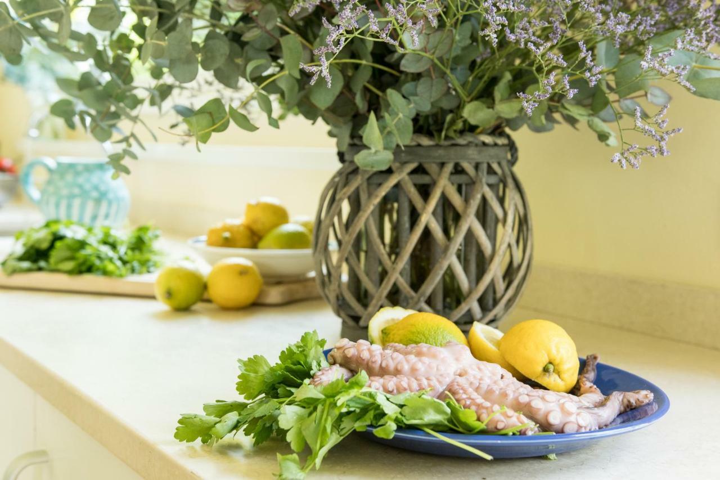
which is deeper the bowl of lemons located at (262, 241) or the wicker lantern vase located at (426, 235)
the bowl of lemons
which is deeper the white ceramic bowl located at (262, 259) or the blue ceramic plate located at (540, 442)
the white ceramic bowl
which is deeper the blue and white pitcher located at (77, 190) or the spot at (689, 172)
the blue and white pitcher located at (77, 190)
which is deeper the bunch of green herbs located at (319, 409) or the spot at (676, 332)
the spot at (676, 332)
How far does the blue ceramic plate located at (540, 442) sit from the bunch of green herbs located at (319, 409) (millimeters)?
183 millimeters
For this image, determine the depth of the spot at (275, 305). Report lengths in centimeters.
158.4 centimeters
